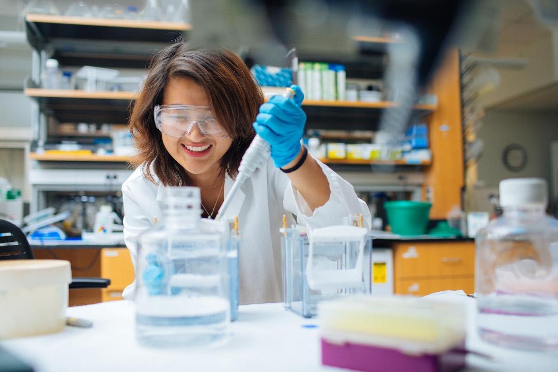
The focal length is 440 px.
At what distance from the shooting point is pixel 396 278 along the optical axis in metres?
2.87

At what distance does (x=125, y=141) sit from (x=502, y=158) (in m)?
6.38

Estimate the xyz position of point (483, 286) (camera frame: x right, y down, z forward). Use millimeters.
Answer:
(312, 153, 668)

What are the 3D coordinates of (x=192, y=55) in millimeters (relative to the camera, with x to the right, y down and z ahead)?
(-249, -377, 1269)

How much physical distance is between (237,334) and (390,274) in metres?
2.39

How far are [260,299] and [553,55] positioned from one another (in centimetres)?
614

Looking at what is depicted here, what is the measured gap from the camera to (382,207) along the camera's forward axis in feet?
12.4

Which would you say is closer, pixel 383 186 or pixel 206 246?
pixel 206 246

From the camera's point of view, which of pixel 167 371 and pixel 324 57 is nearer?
pixel 167 371

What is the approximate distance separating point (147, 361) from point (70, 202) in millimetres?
3209

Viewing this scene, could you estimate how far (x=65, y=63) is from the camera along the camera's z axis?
3.48 metres

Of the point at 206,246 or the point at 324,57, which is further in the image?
the point at 324,57

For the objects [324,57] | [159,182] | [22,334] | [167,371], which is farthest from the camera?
[324,57]

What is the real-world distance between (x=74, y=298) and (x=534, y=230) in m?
2.92

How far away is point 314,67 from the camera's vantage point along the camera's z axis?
344cm

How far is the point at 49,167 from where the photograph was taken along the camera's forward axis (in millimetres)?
3289

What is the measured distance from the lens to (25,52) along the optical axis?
4.70 meters

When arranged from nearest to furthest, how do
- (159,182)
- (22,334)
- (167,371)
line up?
(167,371)
(22,334)
(159,182)

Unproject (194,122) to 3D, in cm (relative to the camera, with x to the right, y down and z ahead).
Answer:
(-23, -17, 119)

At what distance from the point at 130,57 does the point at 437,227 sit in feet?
9.00

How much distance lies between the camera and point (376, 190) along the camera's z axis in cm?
374

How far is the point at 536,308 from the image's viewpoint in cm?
66

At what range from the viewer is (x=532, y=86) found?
6141mm
